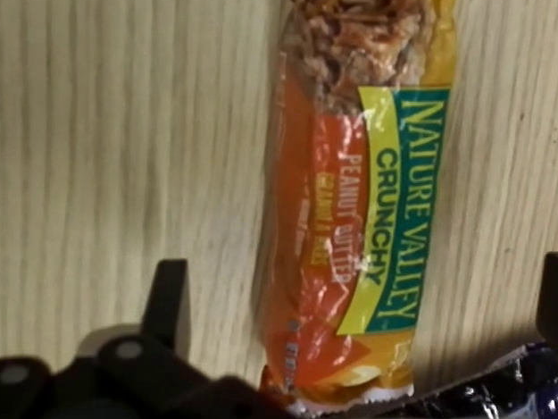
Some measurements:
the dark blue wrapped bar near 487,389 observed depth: 20.6 cm
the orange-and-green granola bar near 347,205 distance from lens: 16.3 cm
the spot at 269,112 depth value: 17.9 cm
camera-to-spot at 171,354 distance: 10.9 cm
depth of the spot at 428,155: 16.5 cm
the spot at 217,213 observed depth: 18.5 cm
